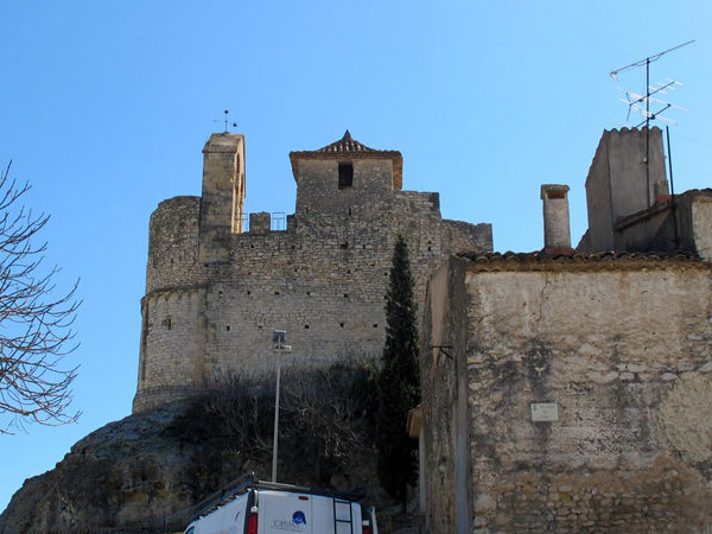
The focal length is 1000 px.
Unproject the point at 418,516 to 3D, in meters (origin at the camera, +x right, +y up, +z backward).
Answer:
(1.50, -6.01, -24.03)

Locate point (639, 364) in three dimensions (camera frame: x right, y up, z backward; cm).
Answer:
(418, -145, -1466)

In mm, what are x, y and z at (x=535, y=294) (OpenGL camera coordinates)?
(2700, -419, -14922)

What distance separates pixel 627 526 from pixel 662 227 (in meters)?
5.18

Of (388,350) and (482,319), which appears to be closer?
(482,319)

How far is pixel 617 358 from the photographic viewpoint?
1467 cm

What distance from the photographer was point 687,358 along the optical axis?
14.7m

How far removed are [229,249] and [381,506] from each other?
1545 cm

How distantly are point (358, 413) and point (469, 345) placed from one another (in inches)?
864

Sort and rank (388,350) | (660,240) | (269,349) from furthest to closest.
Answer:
(269,349), (388,350), (660,240)

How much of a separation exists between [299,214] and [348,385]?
968 cm

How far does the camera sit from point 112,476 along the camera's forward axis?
35.1 metres

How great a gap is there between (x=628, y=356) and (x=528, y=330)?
1.52 m

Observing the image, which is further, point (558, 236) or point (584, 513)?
point (558, 236)

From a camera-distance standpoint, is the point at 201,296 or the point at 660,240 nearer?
the point at 660,240

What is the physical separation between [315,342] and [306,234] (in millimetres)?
4903

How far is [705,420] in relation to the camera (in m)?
14.4

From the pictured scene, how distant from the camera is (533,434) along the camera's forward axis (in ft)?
46.9

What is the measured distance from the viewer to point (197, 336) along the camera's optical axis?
41.6 metres

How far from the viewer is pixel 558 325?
14792mm

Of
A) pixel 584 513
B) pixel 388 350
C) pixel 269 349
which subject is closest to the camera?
pixel 584 513

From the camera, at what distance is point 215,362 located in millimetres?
41383

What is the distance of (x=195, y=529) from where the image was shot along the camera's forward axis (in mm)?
14413
